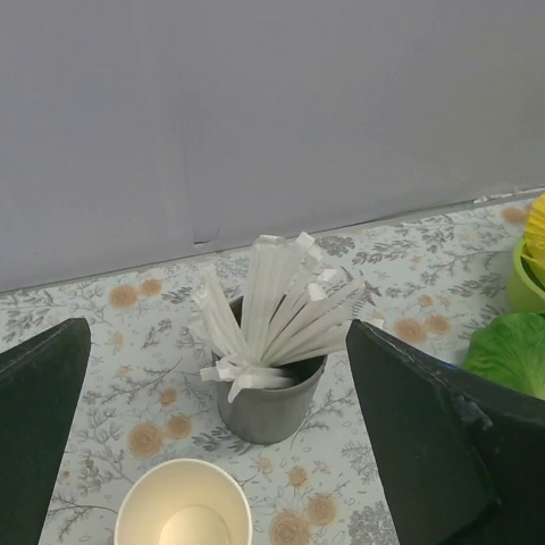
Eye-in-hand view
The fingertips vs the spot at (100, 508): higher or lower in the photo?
higher
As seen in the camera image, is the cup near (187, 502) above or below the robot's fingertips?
below
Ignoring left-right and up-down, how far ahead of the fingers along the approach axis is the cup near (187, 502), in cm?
0.9 cm
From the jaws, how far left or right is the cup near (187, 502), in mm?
27 mm left
